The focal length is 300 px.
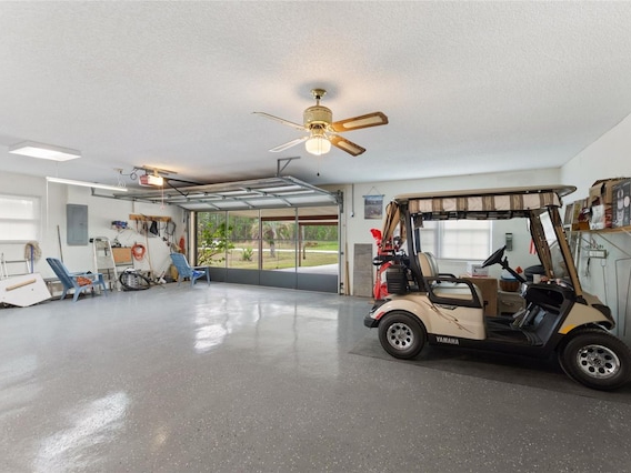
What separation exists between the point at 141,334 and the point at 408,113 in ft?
15.0

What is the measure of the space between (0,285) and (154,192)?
340 cm

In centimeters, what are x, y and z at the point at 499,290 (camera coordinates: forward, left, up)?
(558, -344, -101)

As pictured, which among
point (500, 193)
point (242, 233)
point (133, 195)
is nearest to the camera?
point (500, 193)

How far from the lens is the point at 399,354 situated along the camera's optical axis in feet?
11.3

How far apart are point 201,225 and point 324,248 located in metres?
4.51

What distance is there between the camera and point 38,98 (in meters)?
2.91

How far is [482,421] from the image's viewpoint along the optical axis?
7.45 ft

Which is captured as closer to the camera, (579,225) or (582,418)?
(582,418)

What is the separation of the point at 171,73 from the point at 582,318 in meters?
4.25

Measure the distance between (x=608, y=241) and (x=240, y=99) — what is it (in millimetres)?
4159

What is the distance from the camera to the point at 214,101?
297 centimetres

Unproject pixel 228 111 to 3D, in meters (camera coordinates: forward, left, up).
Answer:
(3.21, 0.93, 1.33)

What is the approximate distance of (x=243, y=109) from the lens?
3.16 meters

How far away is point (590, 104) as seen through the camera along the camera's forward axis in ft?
9.72

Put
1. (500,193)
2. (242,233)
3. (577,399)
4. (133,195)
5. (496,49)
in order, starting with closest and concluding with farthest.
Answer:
(496,49), (577,399), (500,193), (133,195), (242,233)

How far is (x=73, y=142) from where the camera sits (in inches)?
167

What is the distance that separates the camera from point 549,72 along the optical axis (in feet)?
7.88

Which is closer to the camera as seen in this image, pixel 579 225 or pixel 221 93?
pixel 221 93

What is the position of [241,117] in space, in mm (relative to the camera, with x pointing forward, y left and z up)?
(3360, 824, 1334)

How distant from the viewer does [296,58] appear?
222 cm

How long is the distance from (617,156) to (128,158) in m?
6.80

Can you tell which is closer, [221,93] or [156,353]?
[221,93]
